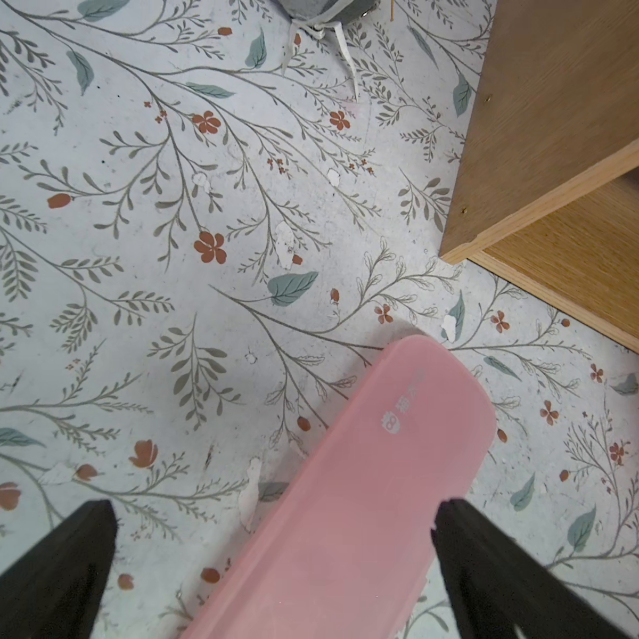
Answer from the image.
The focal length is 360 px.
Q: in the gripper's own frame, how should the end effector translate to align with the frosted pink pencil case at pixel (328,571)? 0.8 inches to the right and 3.7 inches down.
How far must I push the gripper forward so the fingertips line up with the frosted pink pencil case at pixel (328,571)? 1.6 inches from the fingertips.
